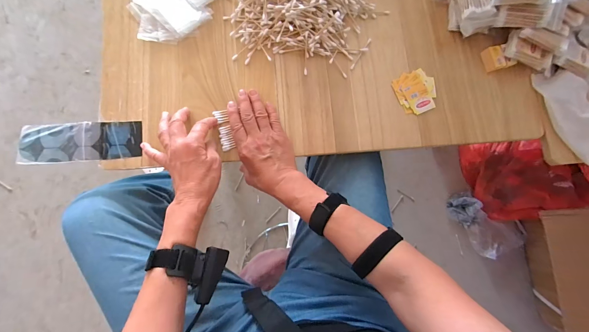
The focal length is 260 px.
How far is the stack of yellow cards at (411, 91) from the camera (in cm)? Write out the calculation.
Endpoints: (403, 72), (422, 113)
Actual span ≈ 8.1 cm
Apparent span = √((422 - 403)² + (113 - 72)²) = 45 px
Depth = focal length × actual span / apparent span = 260 × 8.1 / 45 = 46.8 cm
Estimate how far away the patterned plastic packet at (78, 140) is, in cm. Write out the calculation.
Endpoints: (18, 145), (142, 138)
Actual span ≈ 20.1 cm
Apparent span = √((142 - 18)² + (145 - 138)²) = 124 px
Depth = focal length × actual span / apparent span = 260 × 20.1 / 124 = 42.1 cm
